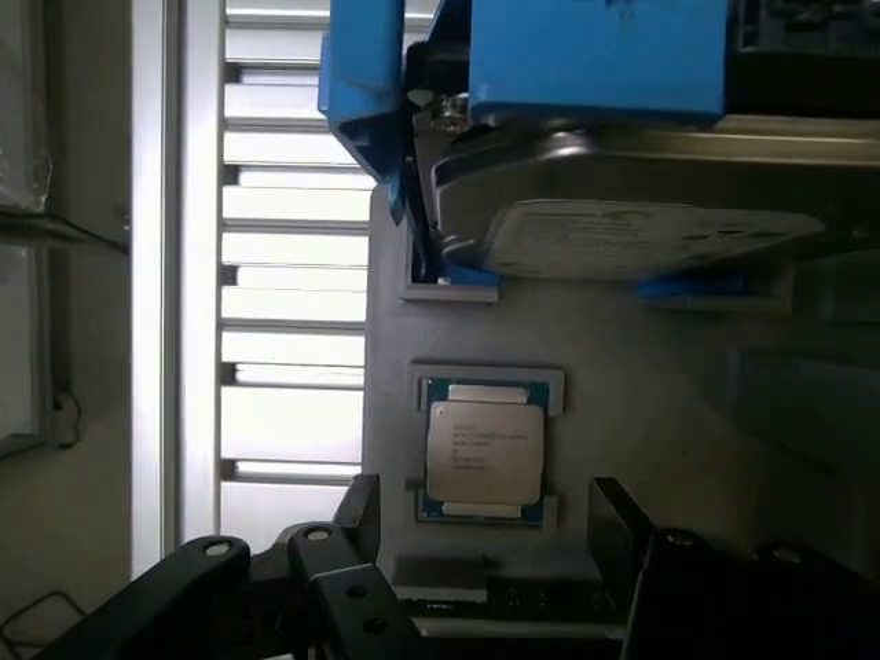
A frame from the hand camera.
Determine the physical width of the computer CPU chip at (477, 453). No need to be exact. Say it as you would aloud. Forty-two millimetres.
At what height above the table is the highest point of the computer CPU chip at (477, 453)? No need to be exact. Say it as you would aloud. Seventeen millimetres.
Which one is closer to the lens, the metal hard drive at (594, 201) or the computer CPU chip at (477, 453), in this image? The metal hard drive.
